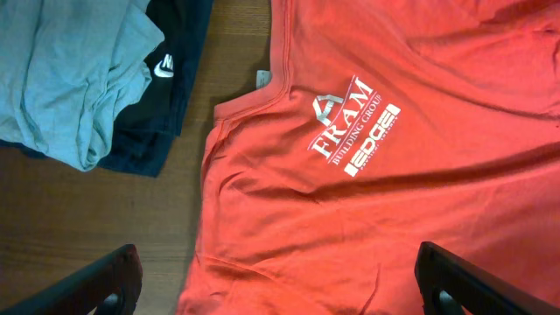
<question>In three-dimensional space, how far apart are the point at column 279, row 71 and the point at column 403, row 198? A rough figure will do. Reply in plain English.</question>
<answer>About 8 in apart.</answer>
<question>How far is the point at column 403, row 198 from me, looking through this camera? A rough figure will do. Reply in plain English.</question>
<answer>Around 13 in.</answer>
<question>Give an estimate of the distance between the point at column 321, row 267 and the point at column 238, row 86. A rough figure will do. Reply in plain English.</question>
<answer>The distance is about 9 in.</answer>
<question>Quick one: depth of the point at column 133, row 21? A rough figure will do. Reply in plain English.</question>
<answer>10 in or so.</answer>
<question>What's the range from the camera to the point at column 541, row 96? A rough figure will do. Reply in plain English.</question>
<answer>13 in, roughly.</answer>
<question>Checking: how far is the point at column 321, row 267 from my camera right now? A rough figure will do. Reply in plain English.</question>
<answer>About 13 in from the camera.</answer>
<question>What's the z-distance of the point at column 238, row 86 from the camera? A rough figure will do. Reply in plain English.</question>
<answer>Roughly 13 in from the viewpoint.</answer>
